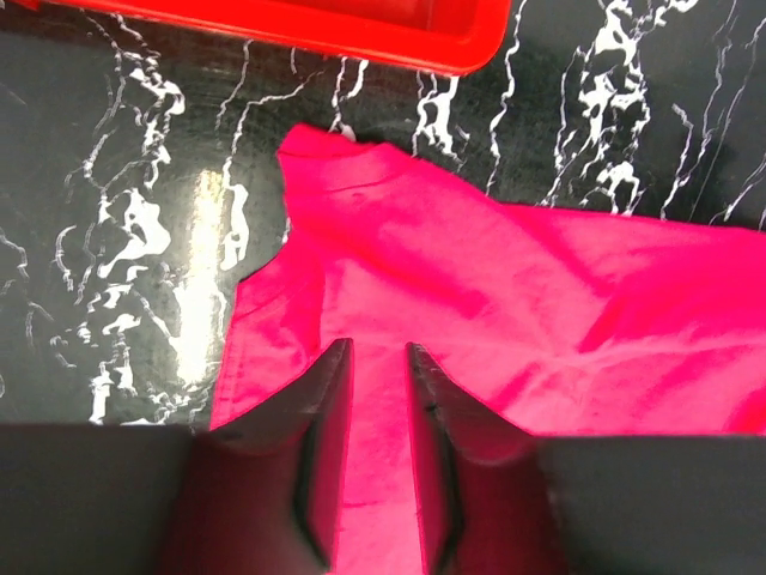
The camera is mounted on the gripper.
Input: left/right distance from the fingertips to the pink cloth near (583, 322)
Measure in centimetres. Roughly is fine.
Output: Right 13 cm
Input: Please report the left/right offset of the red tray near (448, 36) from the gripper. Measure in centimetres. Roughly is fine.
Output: Right 3 cm
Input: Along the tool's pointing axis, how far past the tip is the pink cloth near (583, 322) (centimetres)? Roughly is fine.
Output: Roughly 10 cm
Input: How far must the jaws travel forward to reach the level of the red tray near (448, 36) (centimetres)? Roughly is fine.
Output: Roughly 13 cm
